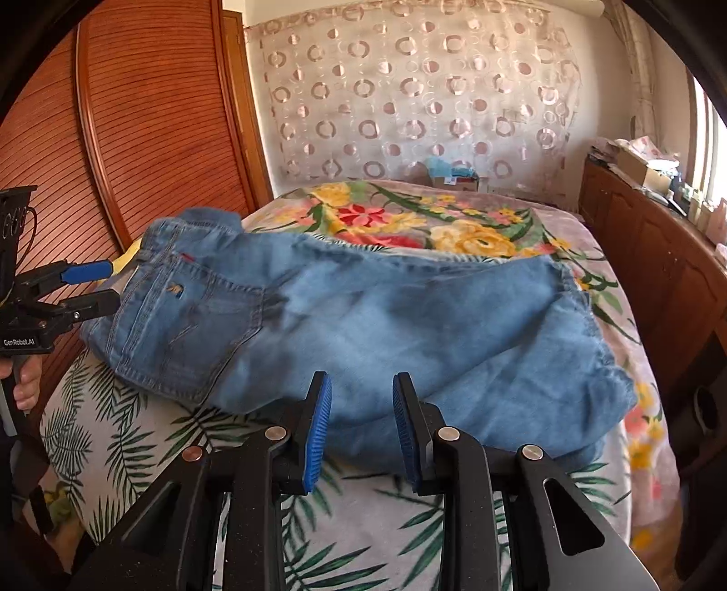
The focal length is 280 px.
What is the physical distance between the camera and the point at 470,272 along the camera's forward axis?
0.280 meters

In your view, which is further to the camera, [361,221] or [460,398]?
[361,221]

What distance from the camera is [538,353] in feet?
0.558

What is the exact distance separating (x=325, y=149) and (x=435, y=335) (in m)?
2.013

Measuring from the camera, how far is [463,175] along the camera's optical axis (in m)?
1.560

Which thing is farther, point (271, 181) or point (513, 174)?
point (271, 181)

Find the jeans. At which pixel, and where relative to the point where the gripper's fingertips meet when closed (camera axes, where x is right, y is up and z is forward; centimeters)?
(364,328), offset (0.1, 2.3, 8.2)

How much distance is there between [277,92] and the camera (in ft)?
5.069

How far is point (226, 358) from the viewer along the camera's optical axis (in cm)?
18.8

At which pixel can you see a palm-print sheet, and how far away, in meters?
(136,432), 0.179 meters

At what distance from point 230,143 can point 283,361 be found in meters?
1.248

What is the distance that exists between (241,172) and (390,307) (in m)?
1.226

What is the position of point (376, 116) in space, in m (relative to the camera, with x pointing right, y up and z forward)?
(0.104, 1.291, 1.554)

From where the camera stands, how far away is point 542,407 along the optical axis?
0.475 feet

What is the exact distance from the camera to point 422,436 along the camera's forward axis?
77mm

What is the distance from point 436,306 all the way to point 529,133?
1843 mm

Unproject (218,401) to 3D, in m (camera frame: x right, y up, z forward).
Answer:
(-0.096, -0.062, 0.166)

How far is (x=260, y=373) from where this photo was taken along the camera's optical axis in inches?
6.71

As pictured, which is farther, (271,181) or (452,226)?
(271,181)

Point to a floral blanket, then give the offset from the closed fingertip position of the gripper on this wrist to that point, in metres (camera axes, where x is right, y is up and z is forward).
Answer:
[477, 237], offset (0.394, 0.285, 0.745)
